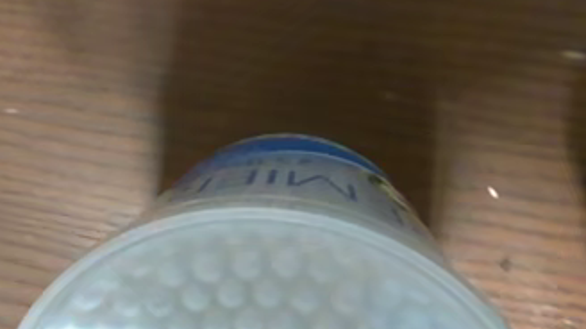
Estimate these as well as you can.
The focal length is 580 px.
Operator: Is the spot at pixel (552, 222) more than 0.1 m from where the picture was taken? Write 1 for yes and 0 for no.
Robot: 1
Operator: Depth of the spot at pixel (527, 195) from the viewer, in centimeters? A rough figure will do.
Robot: Roughly 15 cm
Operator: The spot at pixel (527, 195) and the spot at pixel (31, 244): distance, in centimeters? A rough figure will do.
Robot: Roughly 14 cm
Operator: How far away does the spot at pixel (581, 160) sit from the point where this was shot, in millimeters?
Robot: Roughly 152 mm
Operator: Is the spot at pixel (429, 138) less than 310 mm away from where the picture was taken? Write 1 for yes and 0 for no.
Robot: 1
